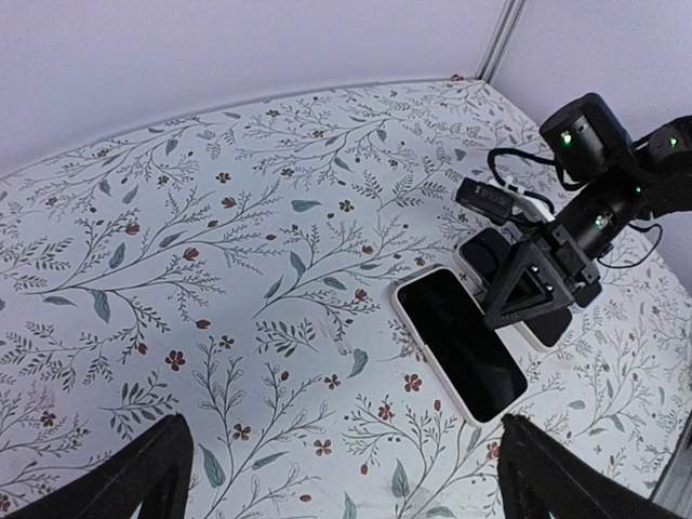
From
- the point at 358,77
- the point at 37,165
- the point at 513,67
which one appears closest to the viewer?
the point at 37,165

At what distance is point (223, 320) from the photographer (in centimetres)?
29.9

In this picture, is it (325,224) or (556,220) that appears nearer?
(556,220)

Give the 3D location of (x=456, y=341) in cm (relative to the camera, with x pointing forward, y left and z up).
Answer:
(31.4, -10.2, -7.8)

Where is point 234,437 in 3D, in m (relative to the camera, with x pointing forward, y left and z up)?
(0.245, 0.081, -0.137)

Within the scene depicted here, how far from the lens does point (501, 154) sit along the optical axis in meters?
0.525

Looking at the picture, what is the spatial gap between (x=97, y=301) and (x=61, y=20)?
12.72 inches

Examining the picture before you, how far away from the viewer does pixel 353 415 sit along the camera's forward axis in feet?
0.893

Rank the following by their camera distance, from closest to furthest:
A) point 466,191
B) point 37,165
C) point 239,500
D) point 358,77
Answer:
point 239,500
point 466,191
point 37,165
point 358,77

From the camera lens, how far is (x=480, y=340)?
31.8cm

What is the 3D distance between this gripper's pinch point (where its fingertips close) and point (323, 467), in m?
0.185

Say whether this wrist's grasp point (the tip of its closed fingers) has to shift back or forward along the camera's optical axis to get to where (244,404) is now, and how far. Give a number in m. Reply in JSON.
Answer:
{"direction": "forward", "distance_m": 0.168}

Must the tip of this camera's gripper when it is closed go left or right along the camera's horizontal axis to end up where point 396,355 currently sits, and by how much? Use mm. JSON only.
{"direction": "right", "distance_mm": 46}

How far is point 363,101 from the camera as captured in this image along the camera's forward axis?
54.4cm

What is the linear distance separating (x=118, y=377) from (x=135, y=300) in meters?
0.073

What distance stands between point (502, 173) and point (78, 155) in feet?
1.932

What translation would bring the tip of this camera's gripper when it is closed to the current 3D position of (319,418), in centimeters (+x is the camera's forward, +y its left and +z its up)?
(17.2, 1.8, -7.6)

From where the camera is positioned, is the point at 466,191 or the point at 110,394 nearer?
the point at 110,394

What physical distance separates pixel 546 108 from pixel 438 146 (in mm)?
358

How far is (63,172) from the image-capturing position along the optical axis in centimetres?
36.0

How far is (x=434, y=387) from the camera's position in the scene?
0.297 metres

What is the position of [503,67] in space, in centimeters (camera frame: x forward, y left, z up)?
(70.6, -36.3, 42.1)

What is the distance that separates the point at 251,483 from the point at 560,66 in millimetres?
825

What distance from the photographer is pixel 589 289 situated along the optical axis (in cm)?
37.5

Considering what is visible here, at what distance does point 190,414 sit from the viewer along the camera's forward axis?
0.813ft

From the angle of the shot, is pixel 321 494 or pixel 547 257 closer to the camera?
pixel 321 494
